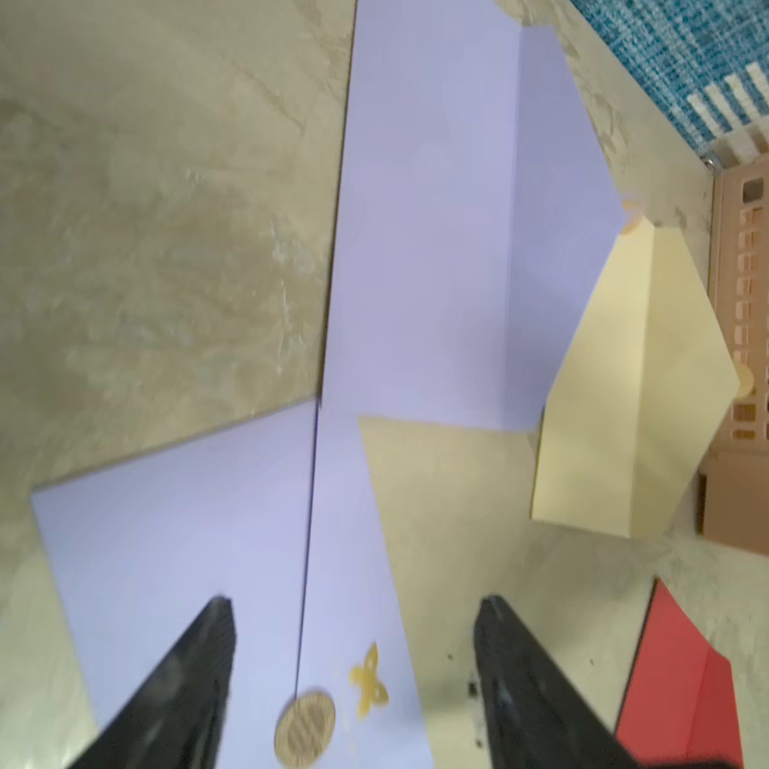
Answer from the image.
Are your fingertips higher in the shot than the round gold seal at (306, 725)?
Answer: Yes.
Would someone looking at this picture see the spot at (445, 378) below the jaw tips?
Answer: No.
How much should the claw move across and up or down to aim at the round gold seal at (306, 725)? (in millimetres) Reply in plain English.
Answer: 20 mm left and 93 mm down to line up with the round gold seal at (306, 725).
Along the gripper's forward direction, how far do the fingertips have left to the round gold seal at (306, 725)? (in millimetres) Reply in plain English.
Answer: Approximately 25 mm.
